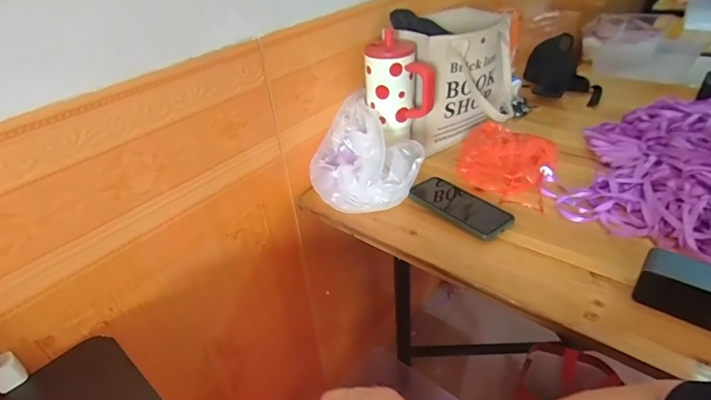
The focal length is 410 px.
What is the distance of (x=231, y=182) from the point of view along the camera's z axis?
61.6cm

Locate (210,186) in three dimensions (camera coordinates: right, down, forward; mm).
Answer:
(-208, -19, 594)

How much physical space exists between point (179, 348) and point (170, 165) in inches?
12.10

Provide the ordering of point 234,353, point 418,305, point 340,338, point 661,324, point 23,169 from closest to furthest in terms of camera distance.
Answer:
1. point 23,169
2. point 661,324
3. point 234,353
4. point 340,338
5. point 418,305

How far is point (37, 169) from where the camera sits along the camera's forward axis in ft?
1.403

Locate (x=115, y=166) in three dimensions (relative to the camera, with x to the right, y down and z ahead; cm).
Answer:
(-28.6, -4.0, 49.1)

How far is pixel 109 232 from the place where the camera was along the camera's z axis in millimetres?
510

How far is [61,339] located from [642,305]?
27.51 inches

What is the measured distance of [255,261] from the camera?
71.7 centimetres

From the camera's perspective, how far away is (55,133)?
42.8 centimetres

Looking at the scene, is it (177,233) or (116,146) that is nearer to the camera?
(116,146)

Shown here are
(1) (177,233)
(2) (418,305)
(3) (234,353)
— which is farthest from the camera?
(2) (418,305)

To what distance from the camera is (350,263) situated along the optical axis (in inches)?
38.58

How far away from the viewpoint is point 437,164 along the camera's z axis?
0.799 meters

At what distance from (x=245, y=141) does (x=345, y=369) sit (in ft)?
2.391

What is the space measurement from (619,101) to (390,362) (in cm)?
87.9

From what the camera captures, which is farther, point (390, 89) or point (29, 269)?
point (390, 89)

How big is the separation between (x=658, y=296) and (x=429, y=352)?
0.767 metres

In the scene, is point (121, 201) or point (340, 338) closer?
point (121, 201)

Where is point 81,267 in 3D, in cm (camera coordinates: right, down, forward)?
(-32.8, 8.1, 49.5)

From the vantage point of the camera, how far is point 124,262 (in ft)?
1.746

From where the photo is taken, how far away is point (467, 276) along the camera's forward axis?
0.555 metres

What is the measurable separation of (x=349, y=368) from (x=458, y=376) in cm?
36.8
